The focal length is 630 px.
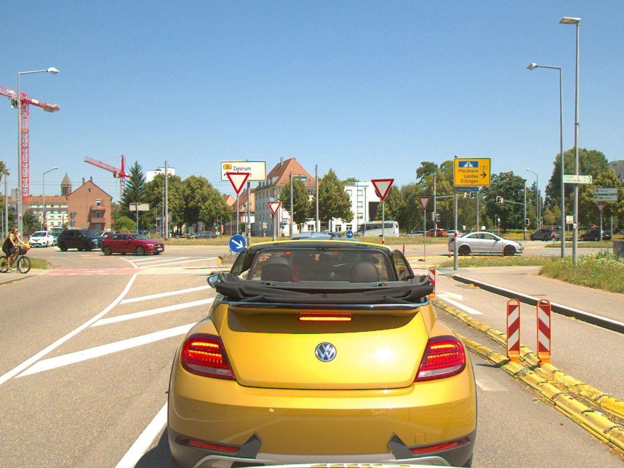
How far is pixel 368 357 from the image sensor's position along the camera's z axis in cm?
330

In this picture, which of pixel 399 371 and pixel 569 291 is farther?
pixel 569 291

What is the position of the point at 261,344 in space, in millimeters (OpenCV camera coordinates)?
(-269, 564, 3370)

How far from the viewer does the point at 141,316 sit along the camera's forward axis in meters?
11.7

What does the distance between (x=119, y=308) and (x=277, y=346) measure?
1058 cm

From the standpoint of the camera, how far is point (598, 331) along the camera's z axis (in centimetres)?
995

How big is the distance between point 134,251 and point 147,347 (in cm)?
3422

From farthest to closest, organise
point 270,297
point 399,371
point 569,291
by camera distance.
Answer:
point 569,291, point 270,297, point 399,371

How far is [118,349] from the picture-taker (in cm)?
835

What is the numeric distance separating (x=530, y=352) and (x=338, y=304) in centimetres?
509

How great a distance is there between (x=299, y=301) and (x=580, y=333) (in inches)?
300

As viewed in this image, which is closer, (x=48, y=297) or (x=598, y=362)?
(x=598, y=362)

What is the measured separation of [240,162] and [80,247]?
92.8 ft

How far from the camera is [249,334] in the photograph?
11.3ft

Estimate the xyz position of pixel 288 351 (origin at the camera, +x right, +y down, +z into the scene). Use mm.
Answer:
(-121, 587, 3309)

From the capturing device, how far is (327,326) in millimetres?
3421

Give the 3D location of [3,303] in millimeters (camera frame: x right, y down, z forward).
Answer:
(-7324, 1570, 15133)

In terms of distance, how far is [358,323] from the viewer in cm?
346

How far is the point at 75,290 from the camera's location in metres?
18.0

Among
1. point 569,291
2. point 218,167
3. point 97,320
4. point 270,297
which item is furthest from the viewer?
point 218,167

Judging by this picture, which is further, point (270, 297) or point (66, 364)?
point (66, 364)

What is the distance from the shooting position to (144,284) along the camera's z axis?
1953cm

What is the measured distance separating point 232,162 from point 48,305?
12.3 meters
